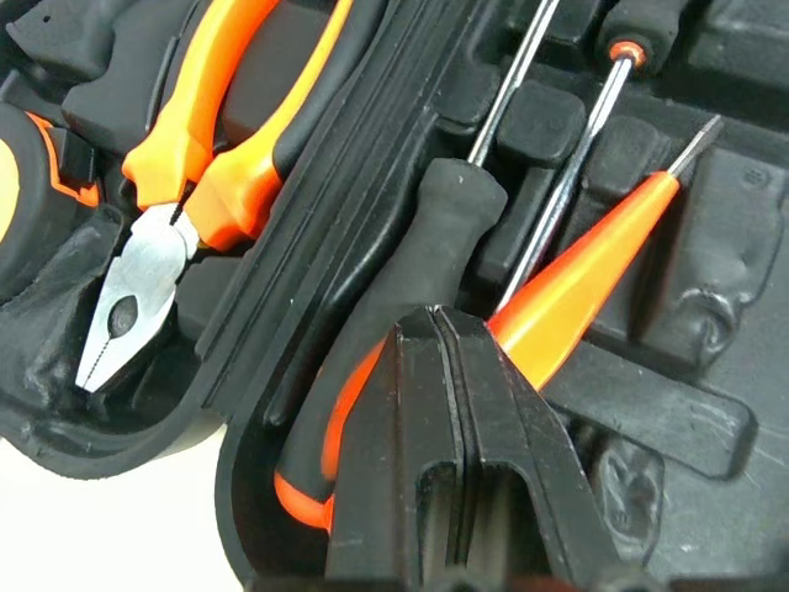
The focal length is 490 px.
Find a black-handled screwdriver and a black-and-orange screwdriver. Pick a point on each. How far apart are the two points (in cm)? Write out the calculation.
Black-handled screwdriver: at (461, 202), depth ≈ 11.2 cm
Black-and-orange screwdriver: at (549, 315), depth ≈ 10.1 cm
Offset in the image plane ≈ 3.0 cm
Depth offset = 11.2 - 10.1 = 1.1 cm
Straight-line distance = sqrt(offset in the image plane^2 + depth offset^2) = sqrt(3.0^2 + 1.1^2) = 3.2 cm
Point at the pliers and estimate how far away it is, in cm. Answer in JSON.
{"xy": [201, 200], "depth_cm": 12.1}
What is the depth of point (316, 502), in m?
0.100
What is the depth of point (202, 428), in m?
0.113
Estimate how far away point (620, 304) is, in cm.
10.9
